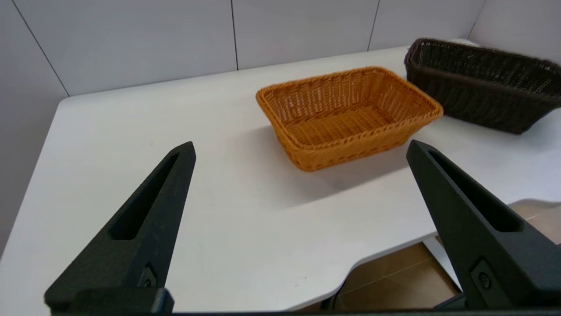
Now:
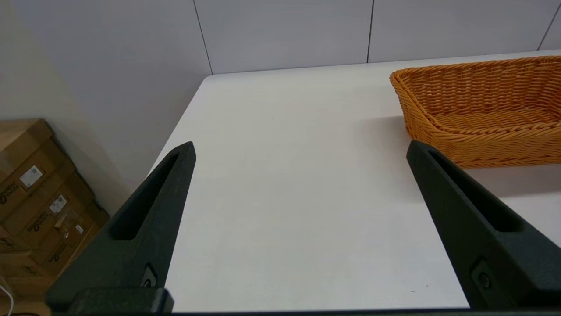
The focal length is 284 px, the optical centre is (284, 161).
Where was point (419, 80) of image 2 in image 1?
[281, 95]
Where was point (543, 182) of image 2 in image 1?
[376, 168]
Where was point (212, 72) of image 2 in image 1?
[68, 93]
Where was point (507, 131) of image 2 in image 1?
[345, 141]
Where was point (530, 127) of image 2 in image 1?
[359, 135]
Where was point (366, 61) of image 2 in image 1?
[236, 68]
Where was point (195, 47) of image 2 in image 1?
[35, 68]
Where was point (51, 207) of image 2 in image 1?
out of view
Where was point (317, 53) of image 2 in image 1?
[186, 65]
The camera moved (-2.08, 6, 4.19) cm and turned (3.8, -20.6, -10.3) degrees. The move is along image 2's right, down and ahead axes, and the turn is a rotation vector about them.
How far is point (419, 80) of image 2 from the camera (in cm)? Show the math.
Match in image 1: (281, 95)
Lens distortion: small
Corrected for the turn = (281, 95) rotated by (-3.8, 20.6, 10.3) degrees = (397, 121)
Parallax in y = 121 - 80 = 41 px
Pixels from centre = 121 - 161 = -40 px
Depth = (focal length * move down - pixels from centre * move ahead) / parallax = (284 * 6 - (-40) * 4.19) / 41 = (1704 - (-167.6)) / 41 = 1871.6 / 41 = 45.6 cm
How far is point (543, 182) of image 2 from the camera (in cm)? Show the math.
Match in image 1: (376, 168)
Lens distortion: small
Corrected for the turn = (376, 168) rotated by (-3.8, 20.6, 10.3) degrees = (505, 221)
Parallax in y = 221 - 182 = 39 px
Pixels from centre = 221 - 161 = 60 px
Depth = (focal length * move down - pixels from centre * move ahead) / parallax = (284 * 6 - 60 * 4.19) / 39 = (1704 - 251.4) / 39 = 1452.6 / 39 = 37.2 cm
